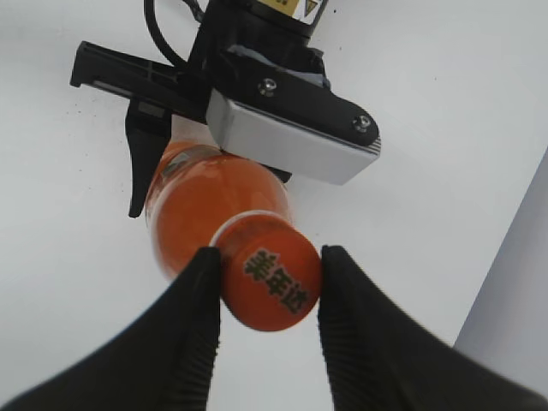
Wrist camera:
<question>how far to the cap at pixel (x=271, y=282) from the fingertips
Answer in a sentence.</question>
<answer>It's 1.3 cm.</answer>
